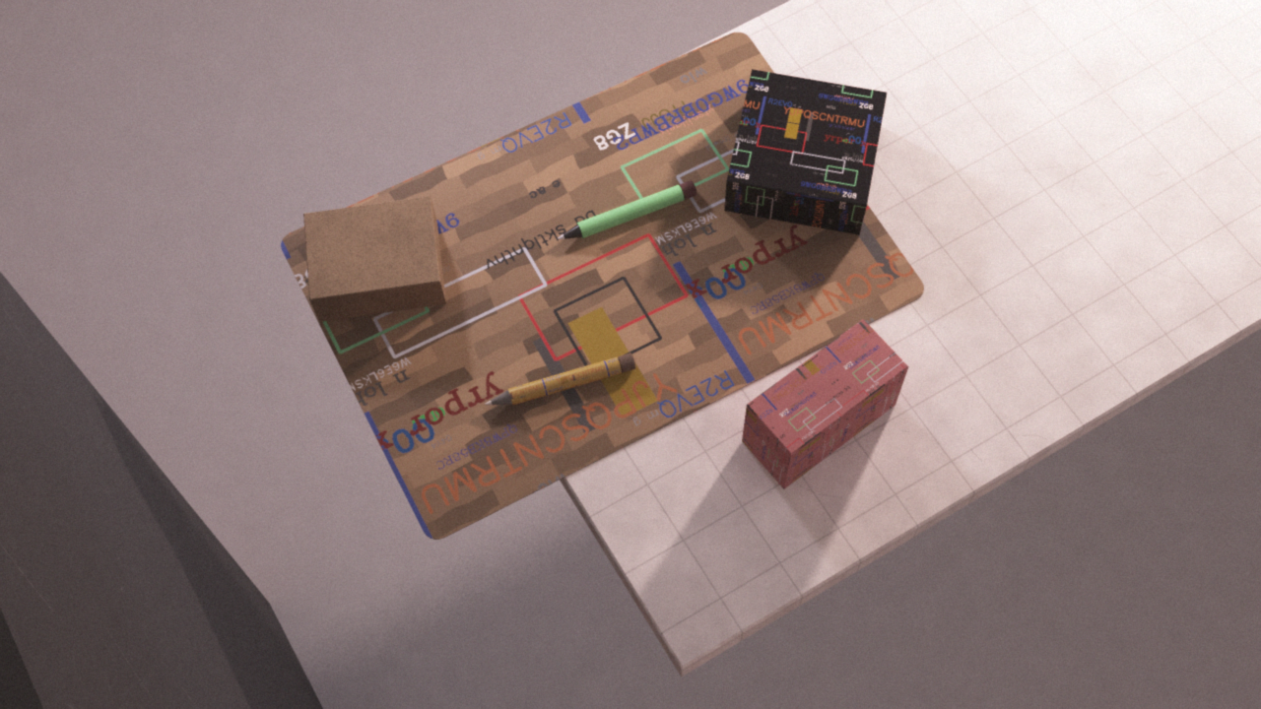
What's the depth to the box at column 373, row 259?
A) 2.20 metres
B) 1.32 metres
C) 0.79 metres
D) 3.67 metres
B
I want to know how far the marker at column 565, row 380 is from the camera.
A) 2.41 metres
B) 1.30 metres
C) 4.47 metres
B
How far is the point at column 556, row 498 away from the box at column 373, row 259?
A) 0.83 metres
B) 0.58 metres
A
So how far is the marker at column 565, row 380 from the point at column 826, row 448?
A) 0.12 metres
B) 0.23 metres
B
dist the point at column 755, row 74 to the point at column 852, row 156?
A) 0.07 metres
B) 0.12 metres
B
Judging by depth only, is the point at column 755, row 74 nearer to the viewer than the point at column 556, row 498?
A) No
B) Yes
B
Give the range difference of the point at column 483, row 574 relative to the point at column 826, row 448.
A) 0.79 metres
B) 1.53 metres
A
